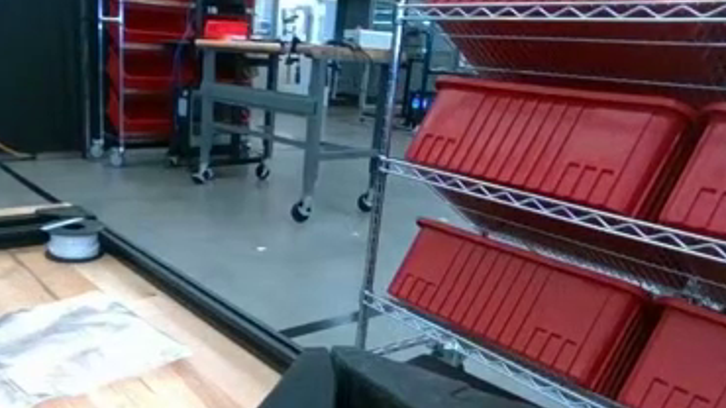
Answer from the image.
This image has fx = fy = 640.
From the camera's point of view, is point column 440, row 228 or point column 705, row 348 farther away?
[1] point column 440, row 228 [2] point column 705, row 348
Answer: 1
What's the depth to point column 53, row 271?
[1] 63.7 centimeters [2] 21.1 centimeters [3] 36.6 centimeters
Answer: 1
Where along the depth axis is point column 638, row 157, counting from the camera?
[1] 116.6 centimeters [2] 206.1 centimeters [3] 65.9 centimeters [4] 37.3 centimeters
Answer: 1
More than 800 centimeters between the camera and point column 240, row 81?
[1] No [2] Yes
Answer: 1
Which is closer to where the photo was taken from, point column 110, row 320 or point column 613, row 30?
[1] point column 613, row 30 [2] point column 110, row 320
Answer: 2
